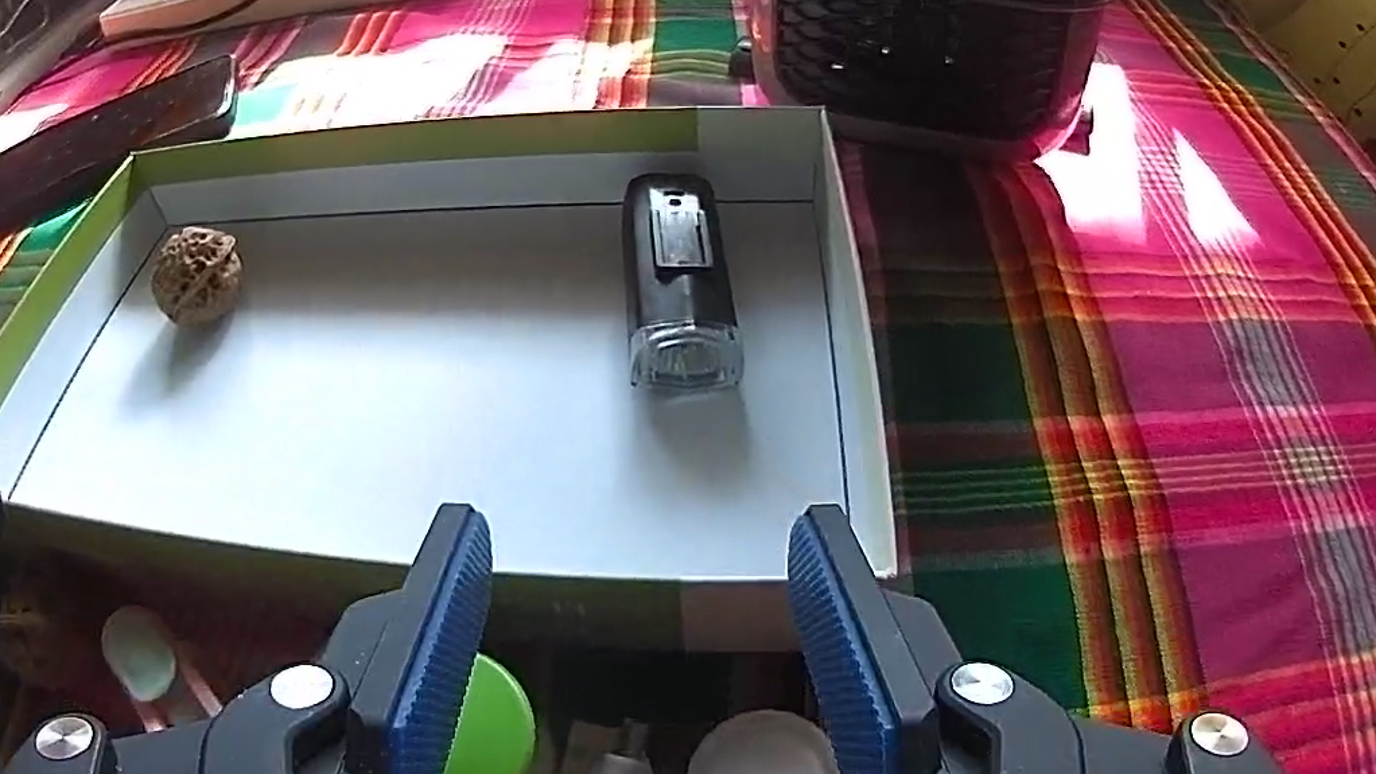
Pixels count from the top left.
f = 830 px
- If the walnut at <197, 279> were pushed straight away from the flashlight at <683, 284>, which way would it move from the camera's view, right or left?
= left
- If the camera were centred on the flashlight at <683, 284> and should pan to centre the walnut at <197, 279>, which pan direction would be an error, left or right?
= right
